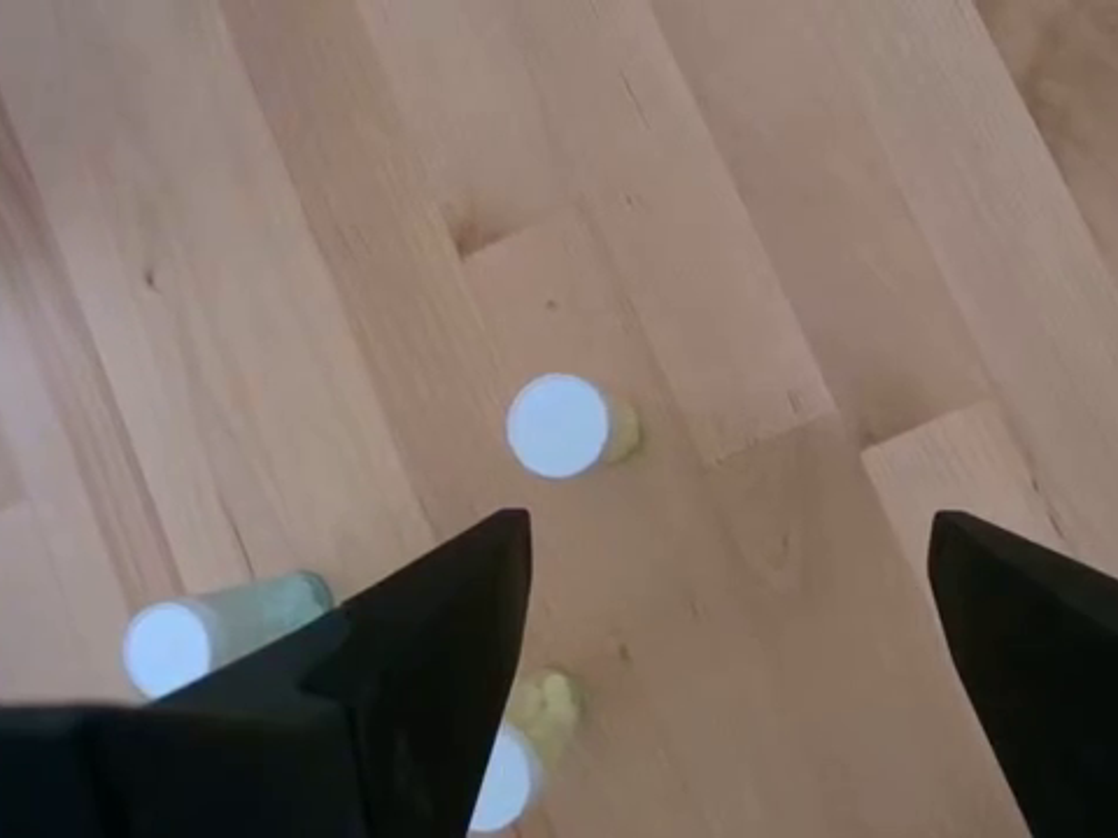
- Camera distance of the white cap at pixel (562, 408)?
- 19.0 centimetres.
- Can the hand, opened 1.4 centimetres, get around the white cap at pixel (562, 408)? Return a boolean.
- False
